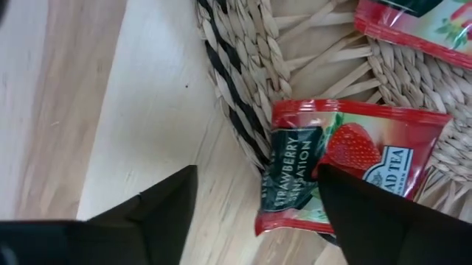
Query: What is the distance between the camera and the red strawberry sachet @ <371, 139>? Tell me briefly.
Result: Roughly 10.2 cm from the viewpoint.
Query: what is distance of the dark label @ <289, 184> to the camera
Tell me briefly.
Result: 10.6 cm or so.
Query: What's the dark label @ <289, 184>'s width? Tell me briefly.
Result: Roughly 1.9 cm.
